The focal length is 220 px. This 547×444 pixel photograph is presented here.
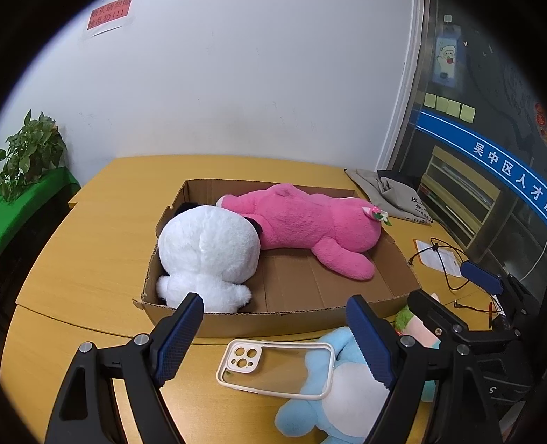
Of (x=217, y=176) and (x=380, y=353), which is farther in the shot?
(x=217, y=176)

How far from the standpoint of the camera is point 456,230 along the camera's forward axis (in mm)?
642

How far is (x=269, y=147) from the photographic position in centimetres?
80.6

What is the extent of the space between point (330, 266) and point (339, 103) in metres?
0.678

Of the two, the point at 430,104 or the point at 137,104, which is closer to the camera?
the point at 137,104

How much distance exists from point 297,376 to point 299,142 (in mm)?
789

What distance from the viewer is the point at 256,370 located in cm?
24.0

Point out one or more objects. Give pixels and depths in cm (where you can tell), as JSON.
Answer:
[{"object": "light blue plush", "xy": [343, 397]}, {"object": "shallow cardboard box", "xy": [255, 325], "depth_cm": 24.8}, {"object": "grey cloth bag", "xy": [388, 194], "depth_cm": 68.2}, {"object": "pink plush", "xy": [308, 225], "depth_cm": 38.3}, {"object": "white-rimmed clear phone case", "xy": [276, 367]}, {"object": "white plush", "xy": [206, 253], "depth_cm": 26.3}]

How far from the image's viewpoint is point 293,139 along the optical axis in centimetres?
80.6

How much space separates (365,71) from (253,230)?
82.2 cm

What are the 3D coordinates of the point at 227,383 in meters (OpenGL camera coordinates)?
(-0.060, -0.207, -0.217)

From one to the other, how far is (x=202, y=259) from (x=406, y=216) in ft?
2.186

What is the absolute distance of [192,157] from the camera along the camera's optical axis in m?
0.799

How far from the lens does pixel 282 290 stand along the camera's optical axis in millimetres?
350

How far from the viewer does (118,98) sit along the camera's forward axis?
51.7 centimetres

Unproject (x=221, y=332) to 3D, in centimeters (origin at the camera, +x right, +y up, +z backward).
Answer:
(-6.9, -14.4, -25.3)

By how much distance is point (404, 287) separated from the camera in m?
0.336
